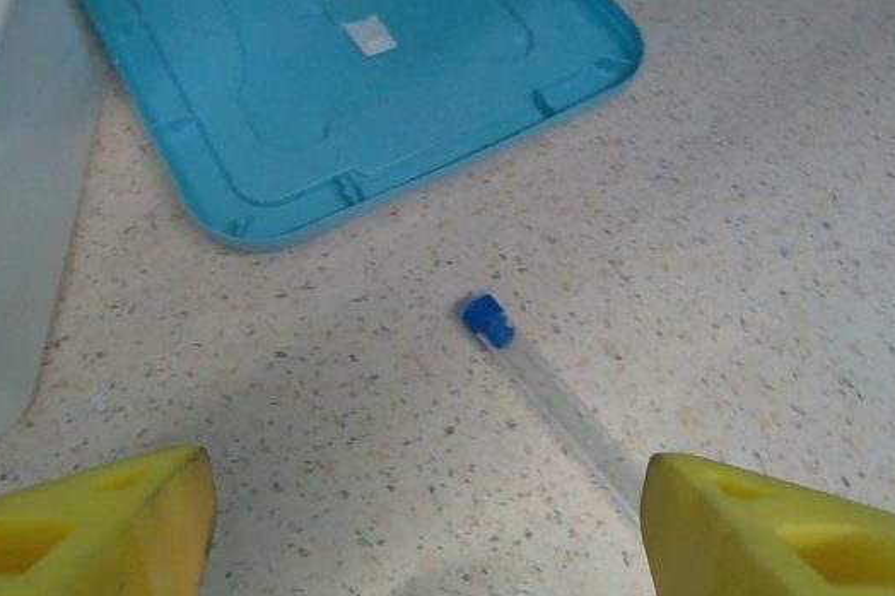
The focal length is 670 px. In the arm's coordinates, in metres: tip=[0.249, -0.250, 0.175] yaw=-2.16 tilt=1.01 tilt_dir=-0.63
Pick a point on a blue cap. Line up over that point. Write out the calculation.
Blue cap: pixel (482, 316)
Where the gripper would land: (400, 577)
Error right in the picture ≈ 0.030 m
Error up in the picture ≈ 0.095 m
Picture right, in the arm's axes = (cos(yaw), sin(yaw)) = (cos(-2.16), sin(-2.16)) = (-0.556, -0.831)
Picture up, in the arm's axes = (-sin(yaw), cos(yaw)) = (0.831, -0.556)
Move = error right · picture right + error up · picture up = 0.030 · (-0.556, -0.831) + 0.095 · (0.831, -0.556) = (0.062, -0.078) m
New position = tip + move = (0.249, -0.250) + (0.062, -0.078) = (0.311, -0.328) m
Length of the move = √(0.062² + (-0.078)²) = 0.100 m
Lined up to begin with (within 0.02 m)? 0.100 ≥ 0.02, so no
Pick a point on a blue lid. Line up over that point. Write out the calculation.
Blue lid: pixel (339, 17)
Where the gripper would land: (400, 577)
Error right in the picture ≈ -0.039 m
Error up in the picture ≈ 0.267 m
Picture right, in the arm's axes = (cos(yaw), sin(yaw)) = (cos(-2.16), sin(-2.16)) = (-0.556, -0.831)
Picture up, in the arm's axes = (-sin(yaw), cos(yaw)) = (0.831, -0.556)
Move = error right · picture right + error up · picture up = -0.039 · (-0.556, -0.831) + 0.267 · (0.831, -0.556) = (0.244, -0.116) m
New position = tip + move = (0.249, -0.250) + (0.244, -0.116) = (0.493, -0.366) m
Length of the move = √(0.244² + (-0.116)²) = 0.270 m
Lined up to begin with (within 0.02 m)? 0.270 ≥ 0.02, so no
